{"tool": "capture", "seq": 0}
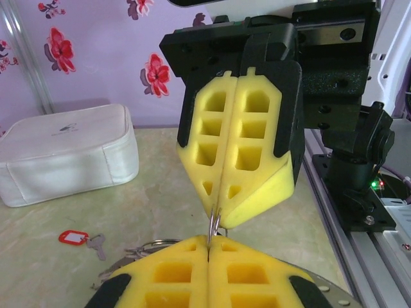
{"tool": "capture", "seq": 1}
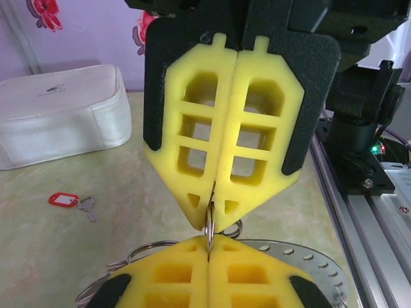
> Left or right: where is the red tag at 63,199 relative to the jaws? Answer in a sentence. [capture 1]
Relative to the end effector, the red tag at 63,199 falls on the left.
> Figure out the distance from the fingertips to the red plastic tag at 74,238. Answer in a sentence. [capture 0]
The gap from the gripper tips to the red plastic tag at 74,238 is around 358 mm.
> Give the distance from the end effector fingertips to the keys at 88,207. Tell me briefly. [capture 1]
The keys at 88,207 sit 312 mm from the gripper's fingertips.
